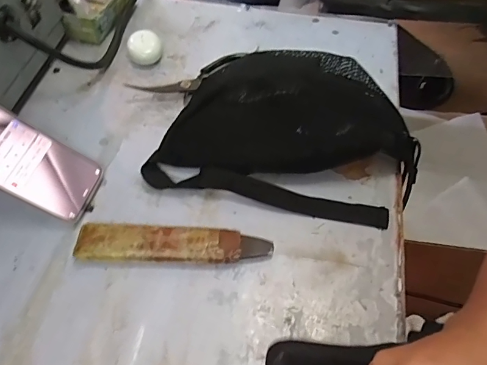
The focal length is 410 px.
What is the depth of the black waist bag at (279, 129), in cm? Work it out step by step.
Endpoints: (170, 125), (417, 169)
Physical size ≈ 27.1 cm
Size in pixels = √((417 − 170)² + (169 − 125)²) = 251 px
Depth = focal length × physical size / size in pixels = 410 × 27.1 / 251 = 44.3 cm
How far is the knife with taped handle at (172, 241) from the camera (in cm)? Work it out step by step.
Endpoints: (76, 241), (273, 246)
Physical size ≈ 19.5 cm
Size in pixels = √((273 − 76)² + (246 − 241)²) = 197 px
Depth = focal length × physical size / size in pixels = 410 × 19.5 / 197 = 40.6 cm
